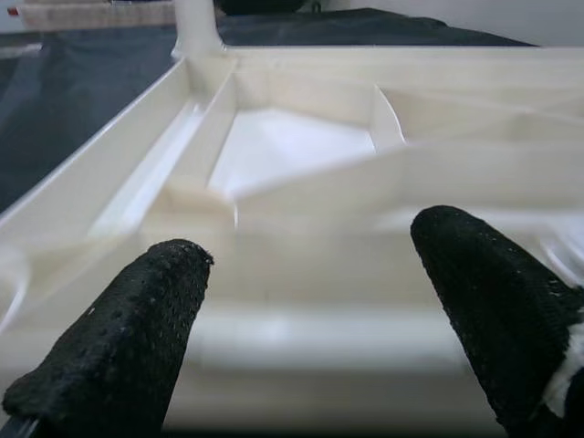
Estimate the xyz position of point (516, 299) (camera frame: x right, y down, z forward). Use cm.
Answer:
(3.9, 1.4, 6.6)

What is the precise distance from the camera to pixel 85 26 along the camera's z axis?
0.986m

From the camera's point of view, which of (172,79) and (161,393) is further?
(172,79)

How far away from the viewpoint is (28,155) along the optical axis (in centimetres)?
27.3

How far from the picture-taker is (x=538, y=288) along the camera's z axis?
64mm

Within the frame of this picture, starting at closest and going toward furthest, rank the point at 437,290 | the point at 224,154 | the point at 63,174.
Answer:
1. the point at 437,290
2. the point at 63,174
3. the point at 224,154

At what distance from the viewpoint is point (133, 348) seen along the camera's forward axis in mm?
63

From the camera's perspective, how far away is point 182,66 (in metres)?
0.339

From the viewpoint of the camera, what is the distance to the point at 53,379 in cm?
5.5

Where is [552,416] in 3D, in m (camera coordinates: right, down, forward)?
(0.041, 0.031, 0.059)

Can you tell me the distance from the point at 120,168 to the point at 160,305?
168 mm

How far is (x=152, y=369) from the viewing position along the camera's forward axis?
0.069m

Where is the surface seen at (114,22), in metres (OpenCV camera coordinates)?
(-0.478, -0.526, 1.003)

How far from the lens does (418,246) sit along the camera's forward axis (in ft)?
0.332

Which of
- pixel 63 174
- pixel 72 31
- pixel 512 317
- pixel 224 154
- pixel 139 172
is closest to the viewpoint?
pixel 512 317

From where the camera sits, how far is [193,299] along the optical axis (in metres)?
0.091

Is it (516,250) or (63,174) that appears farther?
(63,174)

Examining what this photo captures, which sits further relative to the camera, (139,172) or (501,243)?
(139,172)

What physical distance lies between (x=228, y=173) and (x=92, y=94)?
0.243 m

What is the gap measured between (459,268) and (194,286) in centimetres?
6.2

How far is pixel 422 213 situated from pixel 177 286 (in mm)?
65

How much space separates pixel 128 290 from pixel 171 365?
0.060 ft
